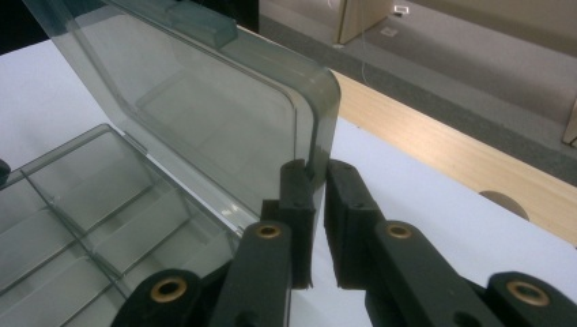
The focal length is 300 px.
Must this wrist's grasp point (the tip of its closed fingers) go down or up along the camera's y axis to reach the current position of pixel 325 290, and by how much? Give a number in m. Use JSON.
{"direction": "down", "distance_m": 0.081}

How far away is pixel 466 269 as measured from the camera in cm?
21.7

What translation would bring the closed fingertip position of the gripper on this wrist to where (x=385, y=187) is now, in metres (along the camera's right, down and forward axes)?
(0.078, 0.015, 0.149)

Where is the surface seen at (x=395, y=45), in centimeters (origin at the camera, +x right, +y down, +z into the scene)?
(63.2, -69.2, 173.6)

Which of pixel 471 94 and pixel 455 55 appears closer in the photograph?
pixel 471 94

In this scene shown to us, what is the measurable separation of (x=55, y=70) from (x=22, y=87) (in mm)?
39

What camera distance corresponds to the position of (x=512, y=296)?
0.173ft

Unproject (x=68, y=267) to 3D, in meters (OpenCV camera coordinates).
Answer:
(-0.120, 0.057, 0.161)

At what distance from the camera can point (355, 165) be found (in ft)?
0.907

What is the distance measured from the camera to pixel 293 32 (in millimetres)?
1799

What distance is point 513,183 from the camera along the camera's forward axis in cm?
29.6

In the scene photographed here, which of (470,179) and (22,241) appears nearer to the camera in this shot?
(22,241)

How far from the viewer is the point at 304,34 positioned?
178.6cm

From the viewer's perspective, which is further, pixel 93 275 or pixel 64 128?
pixel 64 128

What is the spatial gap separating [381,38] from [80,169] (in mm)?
1870

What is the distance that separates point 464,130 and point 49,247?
1.472 metres

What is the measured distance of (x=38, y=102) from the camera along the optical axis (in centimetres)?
31.2

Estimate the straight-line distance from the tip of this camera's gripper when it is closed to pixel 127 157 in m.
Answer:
0.164

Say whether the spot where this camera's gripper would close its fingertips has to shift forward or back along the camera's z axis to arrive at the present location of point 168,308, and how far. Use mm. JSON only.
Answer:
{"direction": "back", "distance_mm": 62}

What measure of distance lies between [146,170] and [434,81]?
5.314 feet

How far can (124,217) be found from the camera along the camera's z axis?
0.229m

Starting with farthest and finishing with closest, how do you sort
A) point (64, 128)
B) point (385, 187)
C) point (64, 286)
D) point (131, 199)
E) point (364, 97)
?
point (364, 97) > point (64, 128) > point (385, 187) > point (131, 199) > point (64, 286)

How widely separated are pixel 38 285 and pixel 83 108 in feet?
0.616

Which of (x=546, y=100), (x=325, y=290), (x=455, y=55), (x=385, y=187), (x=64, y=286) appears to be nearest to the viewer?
(x=64, y=286)

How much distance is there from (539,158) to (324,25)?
4.409 ft

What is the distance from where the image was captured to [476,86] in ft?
4.967

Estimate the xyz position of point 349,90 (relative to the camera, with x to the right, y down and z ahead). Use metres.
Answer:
(0.079, -0.095, 0.385)
